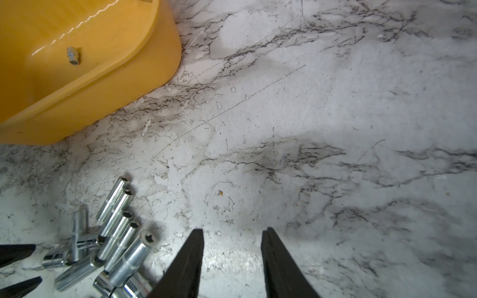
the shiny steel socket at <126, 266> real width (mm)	19
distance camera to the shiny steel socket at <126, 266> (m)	0.158
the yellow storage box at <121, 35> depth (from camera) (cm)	21.5
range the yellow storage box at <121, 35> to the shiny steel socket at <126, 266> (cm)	24.9
